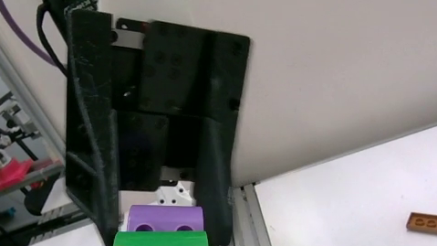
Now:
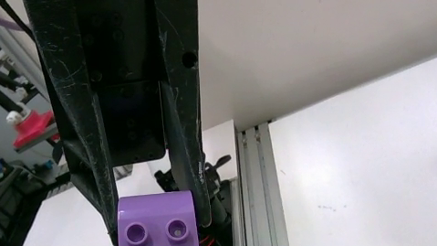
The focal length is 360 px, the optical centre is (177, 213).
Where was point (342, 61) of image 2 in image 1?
[316, 137]
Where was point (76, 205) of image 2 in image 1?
out of view
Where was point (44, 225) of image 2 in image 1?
out of view
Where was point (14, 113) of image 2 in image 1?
out of view
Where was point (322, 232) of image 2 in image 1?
out of view
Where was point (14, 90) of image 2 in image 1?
out of view
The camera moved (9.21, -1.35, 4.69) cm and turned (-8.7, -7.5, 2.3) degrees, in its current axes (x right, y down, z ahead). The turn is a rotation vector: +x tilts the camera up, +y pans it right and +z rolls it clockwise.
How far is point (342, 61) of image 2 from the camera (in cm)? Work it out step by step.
Match in image 1: (316, 137)
Lens distortion: small
Corrected for the turn = (316, 137) rotated by (8.7, 7.5, -2.3) degrees = (377, 63)
Disparity in x = 377 - 342 = 35 px
Pixels from centre = 377 - 177 = 200 px
Depth = (focal length × move right - pixels from centre × move ahead) / disparity = (360 × 9.21 - 200 × 4.69) / 35 = (3315.6 - 938) / 35 = 2377.6 / 35 = 67.9 cm
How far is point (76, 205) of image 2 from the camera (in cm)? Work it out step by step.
Match in image 1: out of view, so can't triangulate
Depth ≈ 92.9 cm
